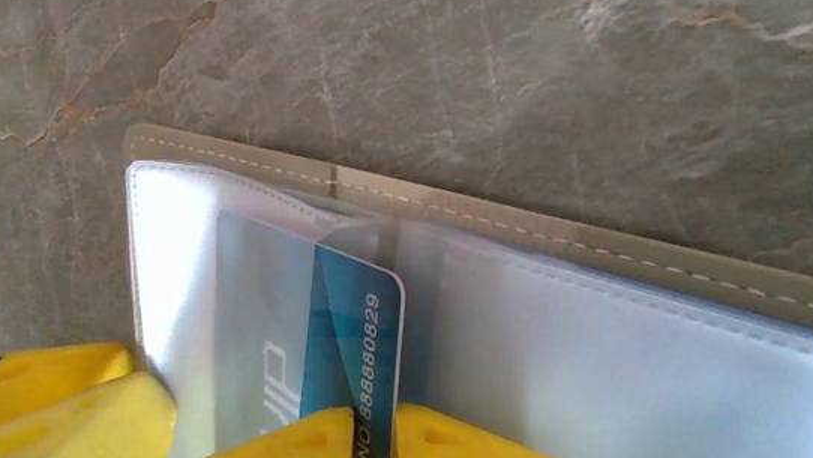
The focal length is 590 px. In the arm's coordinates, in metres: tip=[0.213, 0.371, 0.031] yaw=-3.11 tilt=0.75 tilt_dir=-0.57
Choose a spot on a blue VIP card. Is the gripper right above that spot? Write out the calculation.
Blue VIP card: pixel (359, 326)
Where the gripper would land: (378, 435)
Offset right in the image ≈ -0.002 m
Offset up in the image ≈ 0.018 m
Image right, in the arm's axes = (cos(yaw), sin(yaw)) = (cos(-3.11), sin(-3.11)) = (-1.000, -0.032)
Image up, in the arm's axes = (-sin(yaw), cos(yaw)) = (0.032, -1.000)
Move = offset right * image right + offset up * image up = -0.002 * (-1.000, -0.032) + 0.018 * (0.032, -1.000) = (0.003, -0.018) m
Target = tip + move = (0.213, 0.371) + (0.003, -0.018) = (0.216, 0.353) m
Length of the move = sqrt(0.003^2 + (-0.018)^2) = 0.018 m
Lined up (within 0.02 m)? 0.018 < 0.02, so yes
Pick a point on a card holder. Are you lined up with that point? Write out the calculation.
Card holder: pixel (566, 247)
Where the gripper would land: (378, 435)
Offset right in the image ≈ 0.024 m
Offset up in the image ≈ 0.030 m
Image right, in the arm's axes = (cos(yaw), sin(yaw)) = (cos(-3.11), sin(-3.11)) = (-1.000, -0.032)
Image up, in the arm's axes = (-sin(yaw), cos(yaw)) = (0.032, -1.000)
Move = offset right * image right + offset up * image up = 0.024 * (-1.000, -0.032) + 0.030 * (0.032, -1.000) = (-0.023, -0.031) m
Target = tip + move = (0.213, 0.371) + (-0.023, -0.031) = (0.190, 0.340) m
Length of the move = sqrt((-0.023)^2 + (-0.031)^2) = 0.039 m
Lined up (within 0.02 m)? 0.039 >= 0.02, so no
